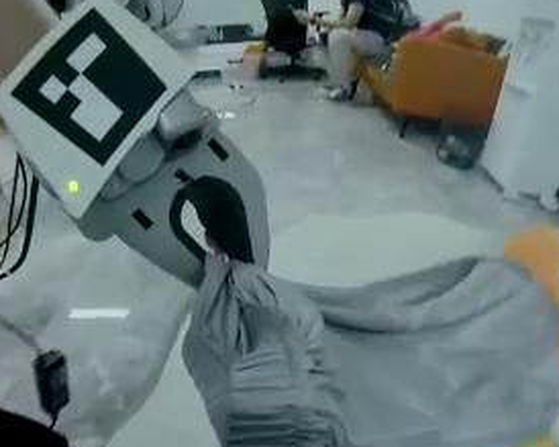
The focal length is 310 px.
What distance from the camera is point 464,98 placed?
4.935 feet

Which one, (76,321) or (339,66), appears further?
(339,66)

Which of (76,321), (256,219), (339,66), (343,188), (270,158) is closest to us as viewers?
(256,219)

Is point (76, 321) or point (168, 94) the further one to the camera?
point (76, 321)

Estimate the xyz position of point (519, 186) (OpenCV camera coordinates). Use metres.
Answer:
(1.039, -0.220, 1.202)

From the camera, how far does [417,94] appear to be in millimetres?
1565

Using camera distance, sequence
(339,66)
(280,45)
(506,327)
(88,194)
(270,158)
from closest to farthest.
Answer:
(88,194), (506,327), (270,158), (339,66), (280,45)

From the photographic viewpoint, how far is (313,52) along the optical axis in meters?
3.443

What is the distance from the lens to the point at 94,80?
0.406ft

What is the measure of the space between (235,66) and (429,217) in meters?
3.338

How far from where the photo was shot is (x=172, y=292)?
2.362 ft

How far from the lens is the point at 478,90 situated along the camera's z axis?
1.467 m

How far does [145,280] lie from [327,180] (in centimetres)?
77.9

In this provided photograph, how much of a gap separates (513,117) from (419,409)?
1443 mm

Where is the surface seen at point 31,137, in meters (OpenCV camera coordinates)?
(-0.099, -0.041, 0.110)

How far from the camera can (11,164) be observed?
1.750 metres

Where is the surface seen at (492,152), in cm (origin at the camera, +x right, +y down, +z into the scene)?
(98.4, -38.5, 133.4)

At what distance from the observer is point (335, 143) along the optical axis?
161.0 cm

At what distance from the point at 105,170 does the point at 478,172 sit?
167.3 centimetres

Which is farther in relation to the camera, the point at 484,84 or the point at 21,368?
the point at 484,84

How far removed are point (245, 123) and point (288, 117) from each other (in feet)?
0.945

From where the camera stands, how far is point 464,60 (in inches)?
55.90

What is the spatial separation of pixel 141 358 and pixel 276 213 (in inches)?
24.52
